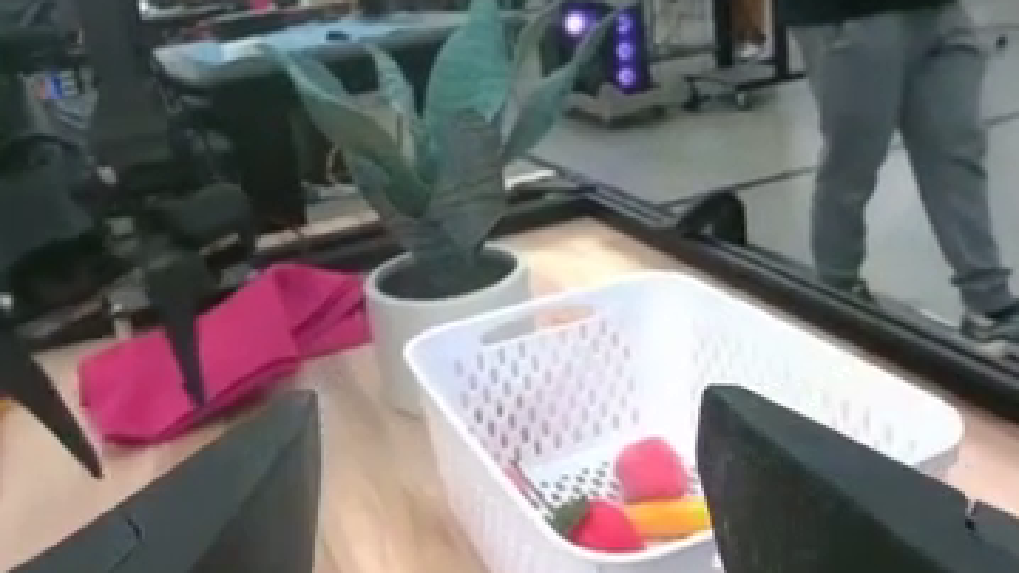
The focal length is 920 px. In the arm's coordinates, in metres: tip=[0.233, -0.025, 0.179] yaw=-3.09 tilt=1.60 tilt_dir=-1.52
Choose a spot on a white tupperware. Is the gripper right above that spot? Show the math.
White tupperware: at (648, 472)
Going straight down, the gripper lands: below the image
Error right in the image ≈ 0.072 m
Error up in the image ≈ 0.265 m
Image right, in the arm's axes = (cos(yaw), sin(yaw)) = (cos(-3.09), sin(-3.09)) = (-0.999, -0.052)
Image up, in the arm's axes = (-sin(yaw), cos(yaw)) = (0.052, -0.999)
Move = error right × image right + error up × image up = 0.072 × (-0.999, -0.052) + 0.265 × (0.052, -0.999) = (-0.058, -0.268) m
Target = tip + move = (0.233, -0.025) + (-0.058, -0.268) = (0.175, -0.293) m
Length of the move = √((-0.058)² + (-0.268)²) = 0.274 m
Lined up (within 0.02 m)? 0.274 ≥ 0.02, so no
